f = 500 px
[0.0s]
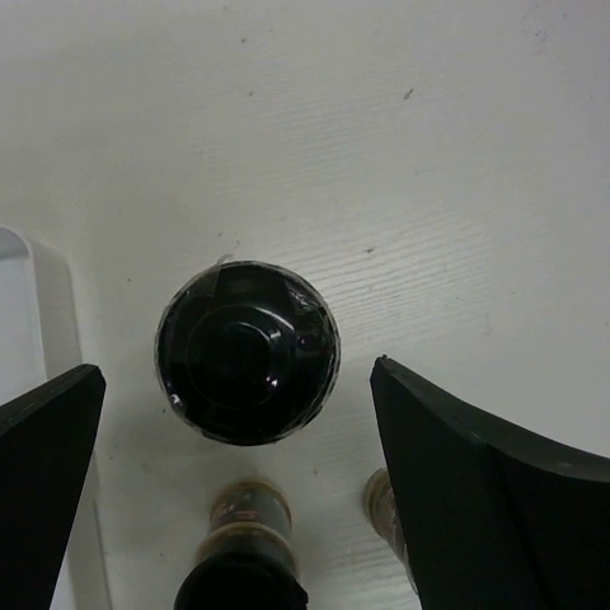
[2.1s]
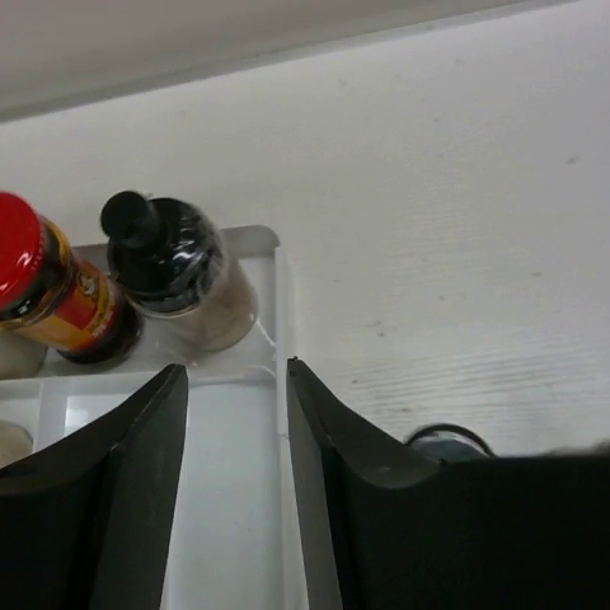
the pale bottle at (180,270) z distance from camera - 24.8 cm
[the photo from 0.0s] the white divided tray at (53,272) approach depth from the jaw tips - 9.3 cm
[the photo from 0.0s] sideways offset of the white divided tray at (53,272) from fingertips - 9.3 cm to the left
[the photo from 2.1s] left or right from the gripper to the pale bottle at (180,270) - left
